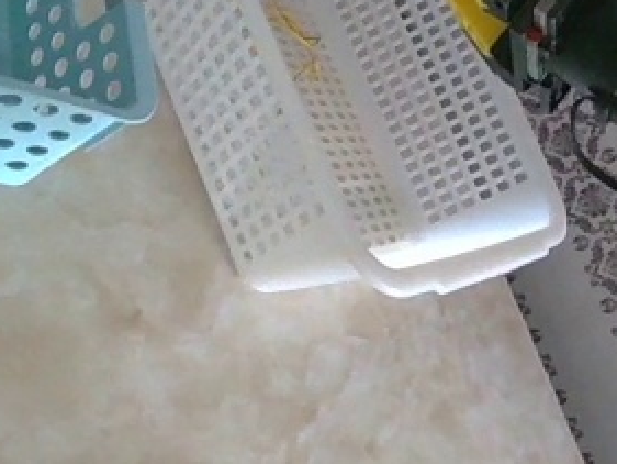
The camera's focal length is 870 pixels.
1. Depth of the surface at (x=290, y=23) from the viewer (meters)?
0.617m.
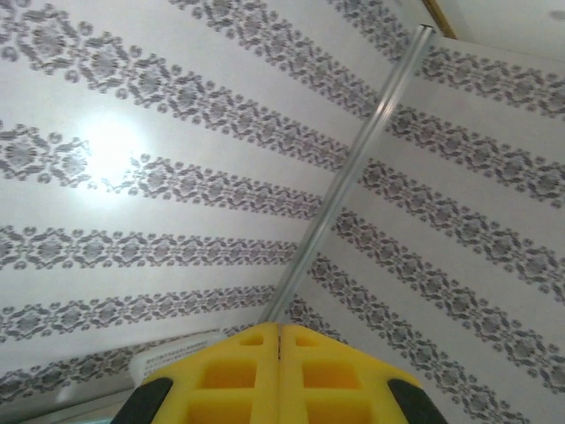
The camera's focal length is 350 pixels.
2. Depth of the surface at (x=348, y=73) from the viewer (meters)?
0.695m.
